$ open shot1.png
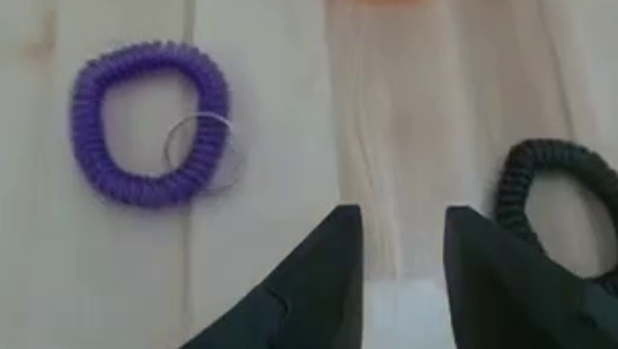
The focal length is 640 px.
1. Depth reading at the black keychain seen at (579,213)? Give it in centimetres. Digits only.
19.4
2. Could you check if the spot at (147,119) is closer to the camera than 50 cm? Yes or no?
yes
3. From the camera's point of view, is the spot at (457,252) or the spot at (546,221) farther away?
spot at (546,221)
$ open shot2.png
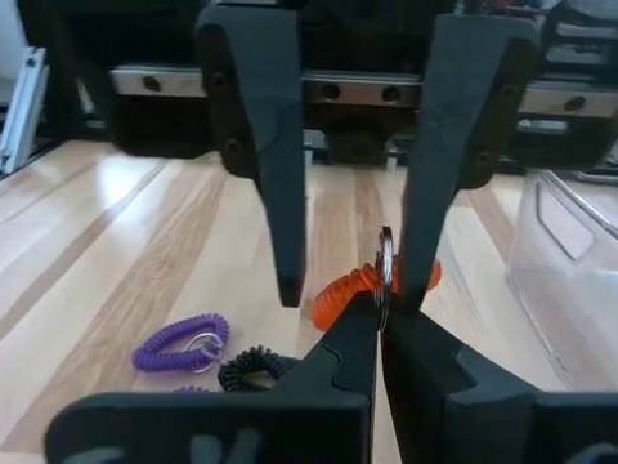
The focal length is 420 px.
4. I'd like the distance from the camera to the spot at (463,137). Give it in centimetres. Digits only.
10.3
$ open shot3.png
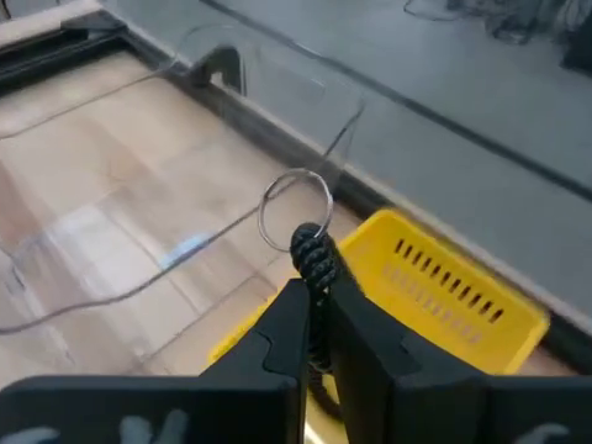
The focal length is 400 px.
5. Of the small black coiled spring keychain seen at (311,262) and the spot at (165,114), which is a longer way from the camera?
spot at (165,114)
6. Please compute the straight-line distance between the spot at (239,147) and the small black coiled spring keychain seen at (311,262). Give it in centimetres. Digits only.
29.8
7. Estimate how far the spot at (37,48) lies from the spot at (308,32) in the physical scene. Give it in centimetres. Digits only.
224.4
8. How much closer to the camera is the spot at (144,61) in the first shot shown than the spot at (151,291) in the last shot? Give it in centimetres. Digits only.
8.6
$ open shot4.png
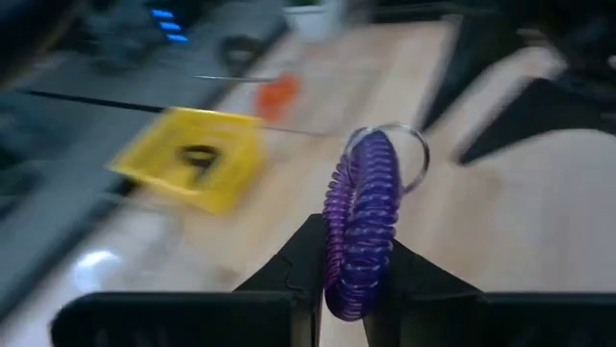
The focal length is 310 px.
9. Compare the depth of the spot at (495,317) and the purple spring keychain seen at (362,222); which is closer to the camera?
spot at (495,317)
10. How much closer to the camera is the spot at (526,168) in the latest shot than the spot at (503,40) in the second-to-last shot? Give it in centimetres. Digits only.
223.9
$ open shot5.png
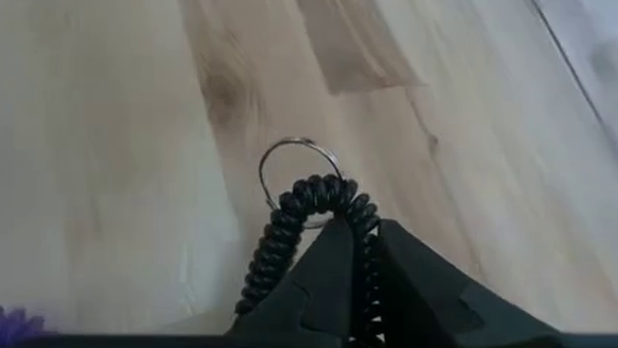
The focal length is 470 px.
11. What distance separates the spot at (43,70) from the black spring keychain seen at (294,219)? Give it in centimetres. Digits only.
8.5
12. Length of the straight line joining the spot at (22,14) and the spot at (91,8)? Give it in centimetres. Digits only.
1.9
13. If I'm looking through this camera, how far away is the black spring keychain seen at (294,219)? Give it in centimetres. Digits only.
11.4
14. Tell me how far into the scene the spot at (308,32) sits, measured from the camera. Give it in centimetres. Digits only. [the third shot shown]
246.4
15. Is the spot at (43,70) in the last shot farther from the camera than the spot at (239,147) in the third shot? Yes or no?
no
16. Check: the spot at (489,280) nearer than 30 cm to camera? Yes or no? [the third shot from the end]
yes
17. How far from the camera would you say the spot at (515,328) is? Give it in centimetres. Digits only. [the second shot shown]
28.8
